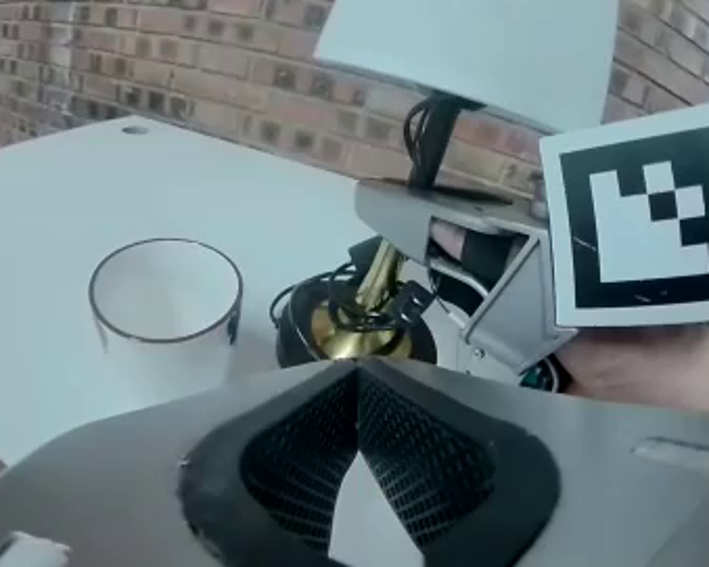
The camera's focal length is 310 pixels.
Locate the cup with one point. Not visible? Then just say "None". <164, 291>
